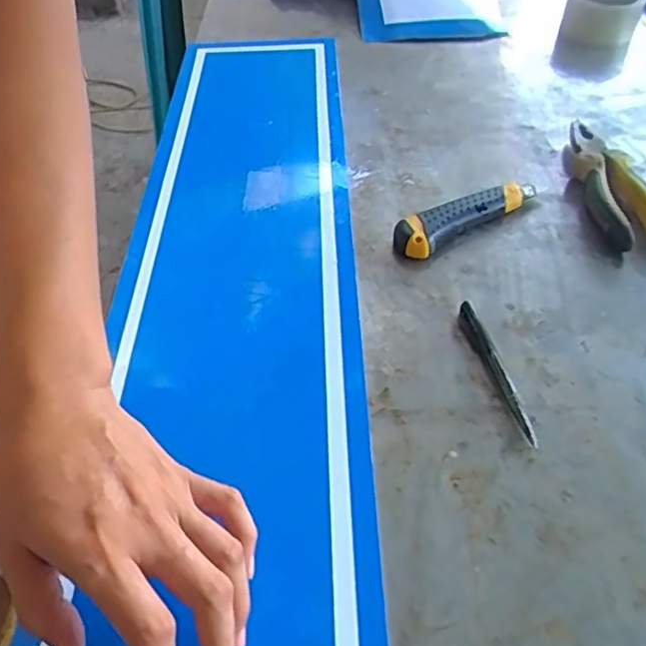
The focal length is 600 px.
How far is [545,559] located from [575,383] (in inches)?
5.39

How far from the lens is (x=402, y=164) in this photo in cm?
61.0

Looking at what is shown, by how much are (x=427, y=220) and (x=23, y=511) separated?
0.390m

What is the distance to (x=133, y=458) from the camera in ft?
0.997

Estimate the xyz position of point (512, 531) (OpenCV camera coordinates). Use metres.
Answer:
(0.113, 0.124, 0.360)

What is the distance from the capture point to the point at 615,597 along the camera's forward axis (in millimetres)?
333

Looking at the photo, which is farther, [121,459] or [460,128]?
[460,128]

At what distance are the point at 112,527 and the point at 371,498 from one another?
162 mm

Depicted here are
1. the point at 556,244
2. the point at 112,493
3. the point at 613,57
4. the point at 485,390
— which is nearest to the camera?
the point at 112,493

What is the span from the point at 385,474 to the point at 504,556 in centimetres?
8.4

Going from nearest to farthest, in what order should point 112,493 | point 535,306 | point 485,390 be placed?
point 112,493 < point 485,390 < point 535,306

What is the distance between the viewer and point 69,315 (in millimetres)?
316

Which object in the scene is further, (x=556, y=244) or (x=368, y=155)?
(x=368, y=155)

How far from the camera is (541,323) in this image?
47.2 centimetres

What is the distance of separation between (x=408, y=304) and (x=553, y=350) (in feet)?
0.379

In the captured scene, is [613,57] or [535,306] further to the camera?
[613,57]

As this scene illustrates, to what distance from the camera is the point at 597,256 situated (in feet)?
1.742

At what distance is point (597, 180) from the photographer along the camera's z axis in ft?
1.845

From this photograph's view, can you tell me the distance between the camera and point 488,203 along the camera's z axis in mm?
542

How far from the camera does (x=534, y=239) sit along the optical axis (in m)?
0.537

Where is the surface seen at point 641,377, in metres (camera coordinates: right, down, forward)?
(0.230, 0.040, 0.438)

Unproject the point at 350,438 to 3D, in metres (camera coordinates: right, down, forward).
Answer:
(0.019, 0.077, 0.401)

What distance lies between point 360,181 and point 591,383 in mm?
282
